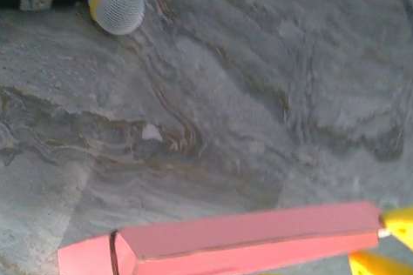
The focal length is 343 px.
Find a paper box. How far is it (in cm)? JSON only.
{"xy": [239, 245], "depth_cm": 16.7}
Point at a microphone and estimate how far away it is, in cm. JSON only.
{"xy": [116, 6], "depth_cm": 30.7}
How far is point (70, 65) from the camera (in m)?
0.316
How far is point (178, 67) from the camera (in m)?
0.372
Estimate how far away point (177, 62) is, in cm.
37.4
